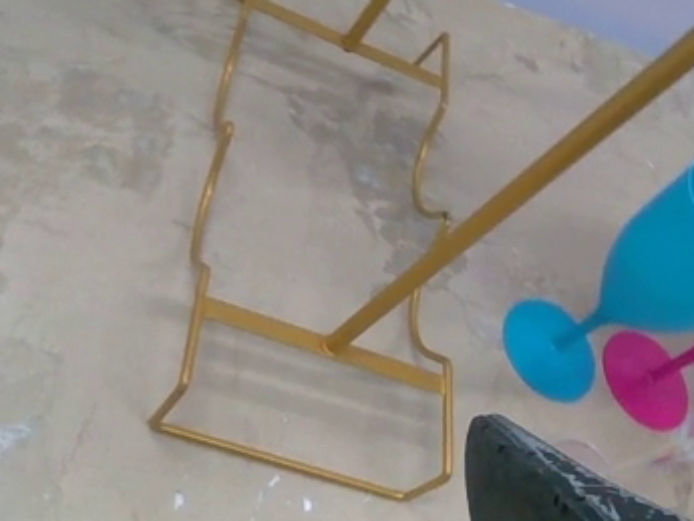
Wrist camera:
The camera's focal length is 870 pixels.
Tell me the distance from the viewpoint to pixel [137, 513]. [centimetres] Roughly 40.8 cm.
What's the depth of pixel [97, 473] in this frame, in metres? The camera is 0.408 m from pixel [97, 473].
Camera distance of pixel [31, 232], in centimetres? That's 45.4 cm.
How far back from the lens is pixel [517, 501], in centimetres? Pixel [517, 501] sits about 12.0 cm away.
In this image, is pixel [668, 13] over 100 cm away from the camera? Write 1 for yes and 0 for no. 0
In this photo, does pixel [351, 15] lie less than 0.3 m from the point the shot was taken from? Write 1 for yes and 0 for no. 0
